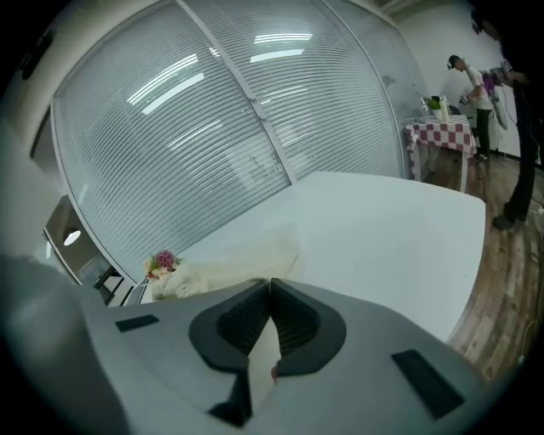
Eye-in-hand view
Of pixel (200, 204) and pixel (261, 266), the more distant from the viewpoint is pixel (200, 204).
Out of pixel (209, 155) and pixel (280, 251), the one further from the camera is pixel (209, 155).
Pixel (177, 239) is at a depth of 51.7 cm.
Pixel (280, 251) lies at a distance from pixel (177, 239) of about 53.6 cm.
